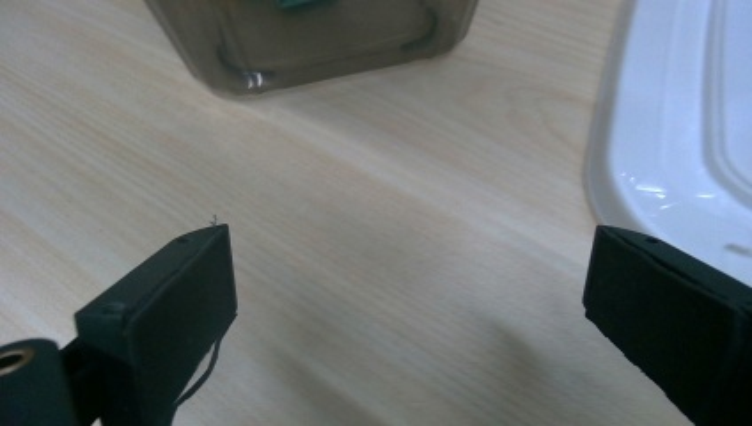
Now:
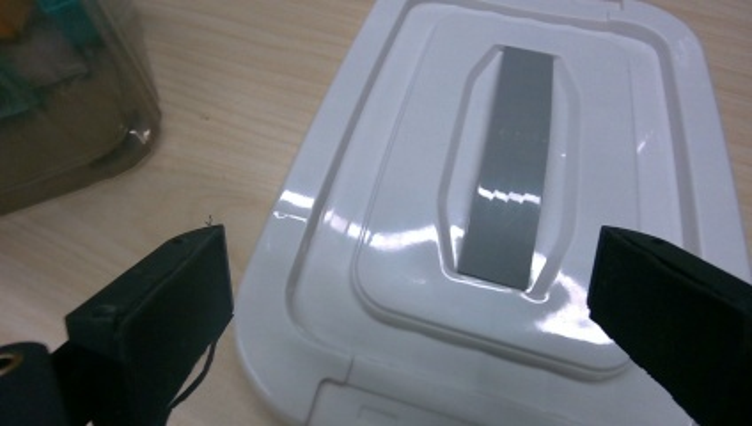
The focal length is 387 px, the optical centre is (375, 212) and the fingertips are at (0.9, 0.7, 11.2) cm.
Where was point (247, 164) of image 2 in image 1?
[552, 66]
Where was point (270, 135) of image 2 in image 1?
[568, 45]
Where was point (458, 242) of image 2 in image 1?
out of view
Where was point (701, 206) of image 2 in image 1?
out of view
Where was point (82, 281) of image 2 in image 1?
[420, 141]
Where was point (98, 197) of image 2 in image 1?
[414, 76]
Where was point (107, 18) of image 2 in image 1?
out of view
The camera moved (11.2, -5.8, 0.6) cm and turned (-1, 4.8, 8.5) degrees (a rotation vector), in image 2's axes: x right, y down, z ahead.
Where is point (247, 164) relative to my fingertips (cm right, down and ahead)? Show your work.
In image 1: (552, 66)
Lens distortion: small
With the camera's turn undone = (552, 66) rotated by (1, -4.8, -8.5) degrees = (492, 41)
Disparity in x = 492 - 247 = 245 px
Pixels from centre = 492 - 375 = 117 px
Depth = (focal length × move right - pixels from centre × move ahead) / disparity = (387 × 11.2 - 117 × 0.6) / 245 = (4334.4 - 70.2) / 245 = 4264.2 / 245 = 17.4 cm
Right of the camera = (x - centre x) × depth / focal length = (247 - 375) × 17.4 / 387 = -5.8 cm
Down from the camera = (y - centre y) × depth / focal length = (164 - 212) × 17.4 / 387 = -2.2 cm
Offset = (right, down, depth) - fingertips = (-5.8, -2.2, 17.4) - (0.9, 0.7, 11.2) = (-6.7, -2.9, 6.2) cm
Between the fingers? no
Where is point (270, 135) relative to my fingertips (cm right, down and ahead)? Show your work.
In image 1: (568, 45)
Lens distortion: small
With the camera's turn undone = (568, 45) rotated by (1, -4.8, -8.5) degrees = (504, 19)
Disparity in x = 504 - 270 = 234 px
Pixels from centre = 504 - 375 = 129 px
Depth = (focal length × move right - pixels from centre × move ahead) / disparity = (387 × 11.2 - 129 × 0.6) / 234 = (4334.4 - 77.4) / 234 = 4257 / 234 = 18.2 cm
Right of the camera = (x - centre x) × depth / focal length = (270 - 375) × 18.2 / 387 = -4.9 cm
Down from the camera = (y - centre y) × depth / focal length = (135 - 212) × 18.2 / 387 = -3.6 cm
Offset = (right, down, depth) - fingertips = (-4.9, -3.6, 18.2) - (0.9, 0.7, 11.2) = (-5.8, -4.3, 7.0) cm
Between the fingers? no
